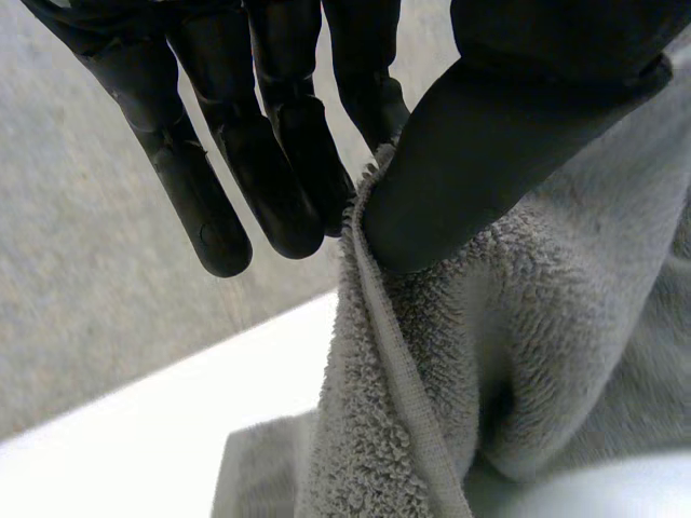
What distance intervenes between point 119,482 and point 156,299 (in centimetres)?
28.9

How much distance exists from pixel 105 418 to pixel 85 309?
6.36 inches

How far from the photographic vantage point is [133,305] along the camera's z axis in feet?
2.154

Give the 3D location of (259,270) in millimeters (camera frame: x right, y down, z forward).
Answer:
(-155, 14, 758)

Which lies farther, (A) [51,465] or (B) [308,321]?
(B) [308,321]

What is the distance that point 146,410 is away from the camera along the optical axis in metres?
0.576

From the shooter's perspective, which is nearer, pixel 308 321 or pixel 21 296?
pixel 21 296

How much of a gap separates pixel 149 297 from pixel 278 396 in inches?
11.09

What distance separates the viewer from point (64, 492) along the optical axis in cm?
45.7

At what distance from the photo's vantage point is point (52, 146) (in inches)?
23.07

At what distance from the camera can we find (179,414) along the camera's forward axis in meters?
0.547

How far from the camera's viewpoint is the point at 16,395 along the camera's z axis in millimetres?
589

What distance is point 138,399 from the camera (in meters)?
0.608

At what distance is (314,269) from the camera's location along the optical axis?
0.814 meters

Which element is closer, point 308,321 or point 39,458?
point 39,458

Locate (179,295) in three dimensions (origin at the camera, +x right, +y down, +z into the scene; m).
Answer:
(-0.272, 0.053, 0.691)

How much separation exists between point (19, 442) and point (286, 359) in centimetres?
37.2

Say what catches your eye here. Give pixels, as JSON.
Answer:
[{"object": "towel", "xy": [485, 357]}]
